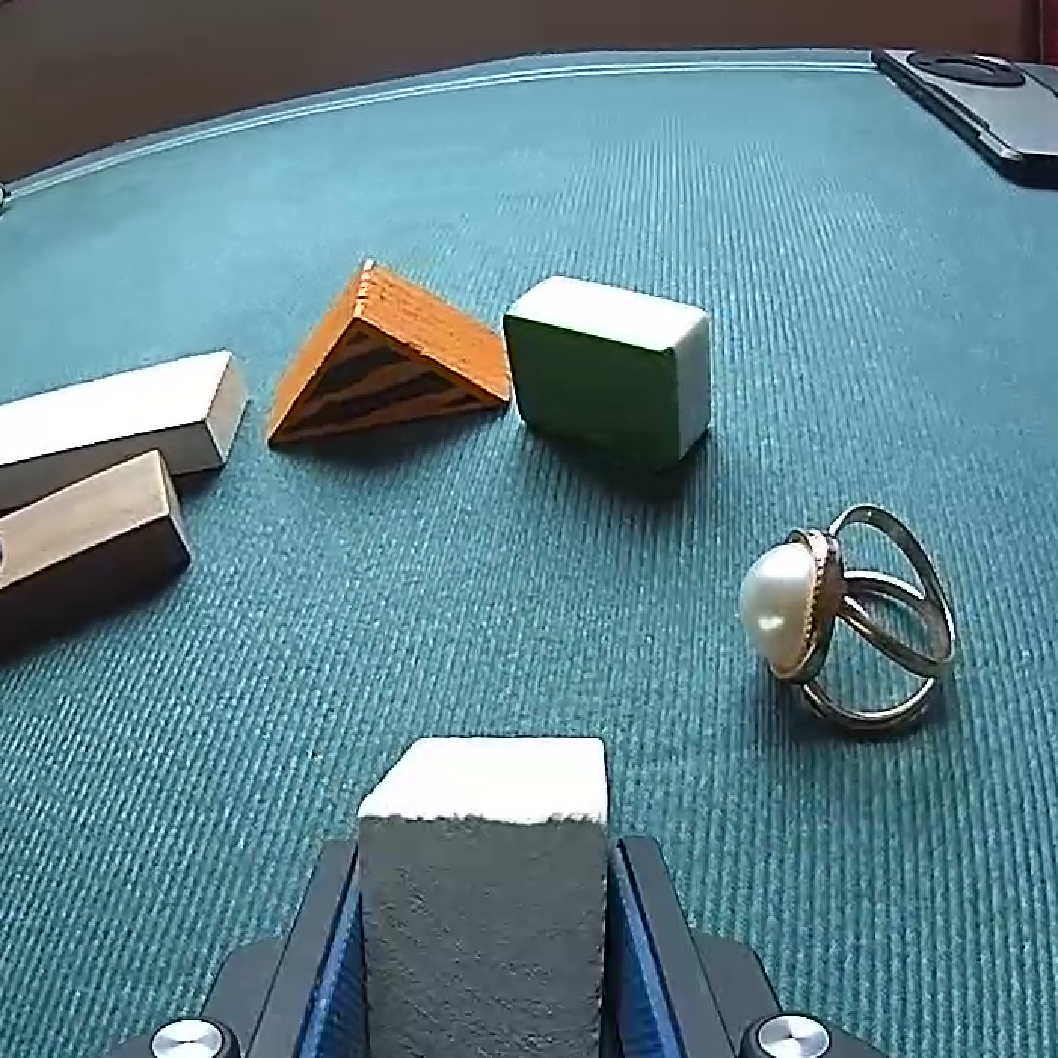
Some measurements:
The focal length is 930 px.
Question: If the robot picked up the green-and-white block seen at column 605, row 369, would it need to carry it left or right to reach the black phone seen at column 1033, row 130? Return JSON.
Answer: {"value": "right"}

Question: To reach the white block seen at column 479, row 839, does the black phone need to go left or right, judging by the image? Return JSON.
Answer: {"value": "left"}

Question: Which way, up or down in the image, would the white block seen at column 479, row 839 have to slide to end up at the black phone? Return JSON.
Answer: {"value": "up"}

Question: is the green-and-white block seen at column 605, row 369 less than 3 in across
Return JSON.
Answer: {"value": true}

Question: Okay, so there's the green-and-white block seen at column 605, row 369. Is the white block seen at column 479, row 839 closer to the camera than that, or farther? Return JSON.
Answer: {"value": "closer"}

